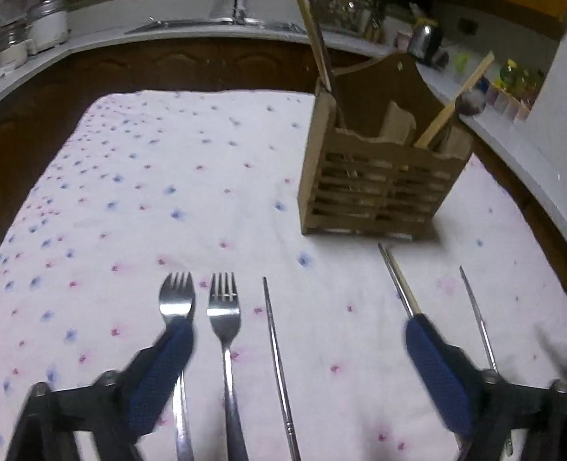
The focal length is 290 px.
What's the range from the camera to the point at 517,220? 37.9 cm
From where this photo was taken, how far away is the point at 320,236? 28.9 cm
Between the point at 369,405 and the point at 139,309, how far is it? 19.6 cm
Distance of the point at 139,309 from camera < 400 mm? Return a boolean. true
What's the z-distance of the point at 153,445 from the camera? 13.8 cm
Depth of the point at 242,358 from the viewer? 19.5 cm
